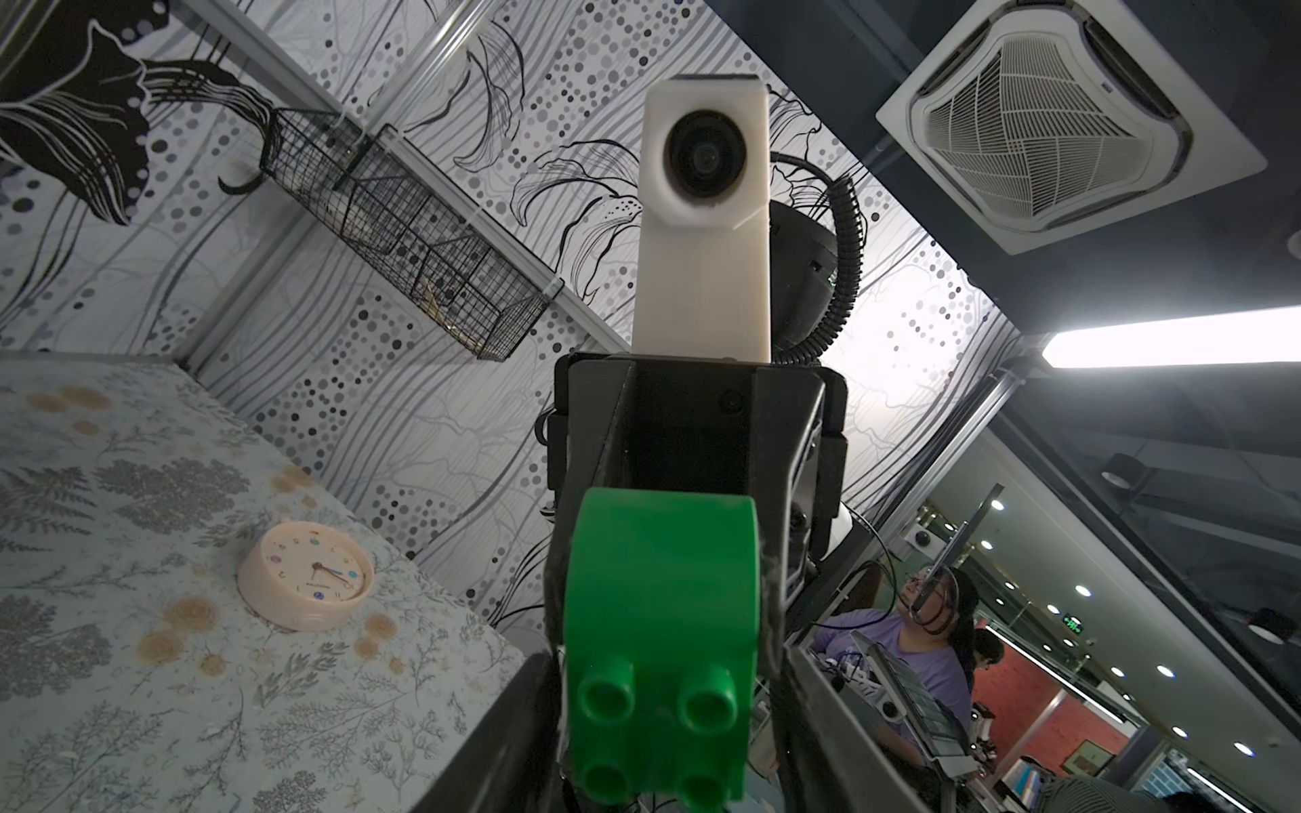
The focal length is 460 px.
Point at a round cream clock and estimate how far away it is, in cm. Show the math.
Location: (305, 577)
Edges: (271, 621), (341, 532)
Size in pixels = √((341 − 271)² + (621 − 532)²) = 113 px
Physical size ≈ 13.1 cm
Depth = focal length × physical size ÷ size in pixels = 460 × 13.1 ÷ 113 = 53.3 cm
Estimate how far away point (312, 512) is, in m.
0.668
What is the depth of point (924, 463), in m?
0.914
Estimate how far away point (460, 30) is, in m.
0.735
